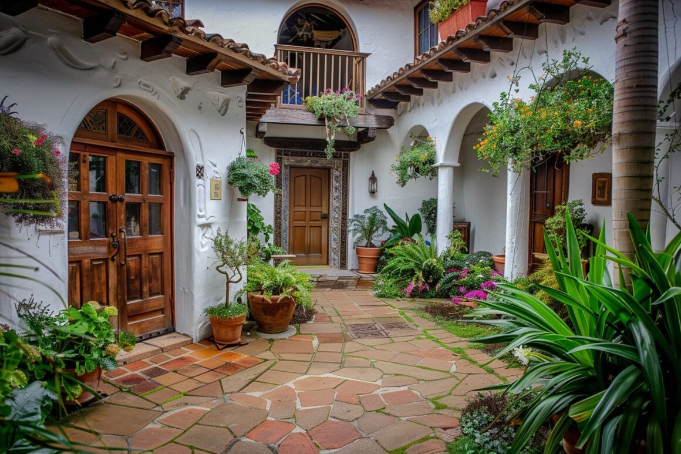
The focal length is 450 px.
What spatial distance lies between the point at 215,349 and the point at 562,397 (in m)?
3.18

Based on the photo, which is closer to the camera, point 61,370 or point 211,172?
point 61,370

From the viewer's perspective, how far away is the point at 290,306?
4.80m

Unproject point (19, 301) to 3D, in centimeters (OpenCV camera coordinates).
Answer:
(-216, 50, 302)

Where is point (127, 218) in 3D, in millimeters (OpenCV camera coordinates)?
(-1971, -81, 4156)

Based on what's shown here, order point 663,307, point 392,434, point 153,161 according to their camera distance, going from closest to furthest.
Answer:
point 663,307 < point 392,434 < point 153,161

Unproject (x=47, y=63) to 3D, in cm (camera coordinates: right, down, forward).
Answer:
(-208, -116, 320)

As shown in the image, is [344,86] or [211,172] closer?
[211,172]

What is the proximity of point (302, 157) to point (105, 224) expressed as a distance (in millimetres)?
5378

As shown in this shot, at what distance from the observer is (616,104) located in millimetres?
2373

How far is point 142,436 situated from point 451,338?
3.15 m

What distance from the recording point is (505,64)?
18.3 feet

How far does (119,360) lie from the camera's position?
12.5ft

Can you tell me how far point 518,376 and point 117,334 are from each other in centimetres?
339

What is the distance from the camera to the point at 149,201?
4.35m

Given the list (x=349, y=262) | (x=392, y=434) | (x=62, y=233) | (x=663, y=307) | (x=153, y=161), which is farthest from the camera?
(x=349, y=262)

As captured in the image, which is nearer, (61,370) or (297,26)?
(61,370)

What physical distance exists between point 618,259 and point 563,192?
15.8 feet

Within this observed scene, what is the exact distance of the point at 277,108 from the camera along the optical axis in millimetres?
7977

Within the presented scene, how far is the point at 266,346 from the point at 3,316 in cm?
218

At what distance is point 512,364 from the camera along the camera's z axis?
153 inches

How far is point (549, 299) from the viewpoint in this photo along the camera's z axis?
421 cm

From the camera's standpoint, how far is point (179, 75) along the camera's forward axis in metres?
4.25
